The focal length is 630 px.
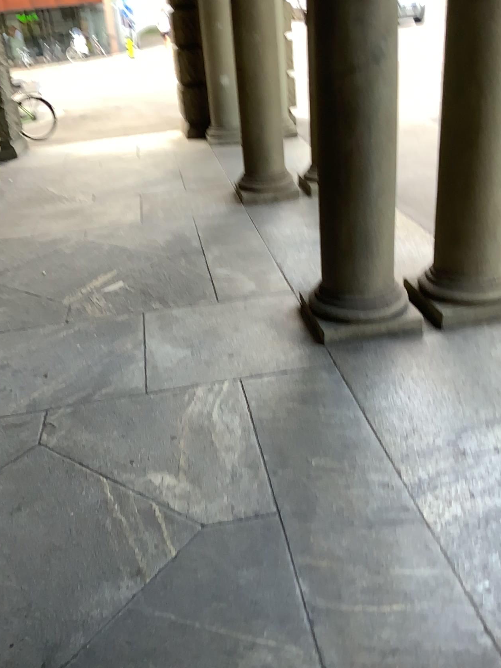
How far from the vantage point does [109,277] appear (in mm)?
4423

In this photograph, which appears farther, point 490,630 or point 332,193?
point 332,193

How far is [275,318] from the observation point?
369 cm

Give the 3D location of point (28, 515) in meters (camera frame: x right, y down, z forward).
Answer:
(-0.85, 0.70, 2.45)

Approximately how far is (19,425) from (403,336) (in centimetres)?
199

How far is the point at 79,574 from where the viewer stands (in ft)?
7.16

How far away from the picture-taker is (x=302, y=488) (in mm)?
2454

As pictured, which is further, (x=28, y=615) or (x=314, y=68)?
(x=314, y=68)

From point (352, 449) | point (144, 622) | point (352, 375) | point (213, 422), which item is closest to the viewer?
point (144, 622)

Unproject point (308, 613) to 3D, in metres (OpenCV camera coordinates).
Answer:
(0.18, 0.86, 1.98)

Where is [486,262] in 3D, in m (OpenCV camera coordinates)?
(1.31, -0.40, 3.49)

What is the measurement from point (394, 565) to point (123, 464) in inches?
46.2

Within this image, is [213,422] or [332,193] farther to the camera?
[332,193]

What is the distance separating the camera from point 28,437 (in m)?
2.89

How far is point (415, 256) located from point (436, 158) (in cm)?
61

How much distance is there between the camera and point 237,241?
483cm

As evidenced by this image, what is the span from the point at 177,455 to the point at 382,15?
7.39 feet

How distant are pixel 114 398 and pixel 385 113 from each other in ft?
6.49

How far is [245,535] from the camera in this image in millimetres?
2275

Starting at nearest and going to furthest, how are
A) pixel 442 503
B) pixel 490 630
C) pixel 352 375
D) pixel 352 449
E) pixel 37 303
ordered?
1. pixel 490 630
2. pixel 442 503
3. pixel 352 449
4. pixel 352 375
5. pixel 37 303

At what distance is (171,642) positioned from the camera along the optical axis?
193 centimetres

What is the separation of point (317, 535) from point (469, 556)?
19.9 inches

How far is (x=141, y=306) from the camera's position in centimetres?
397
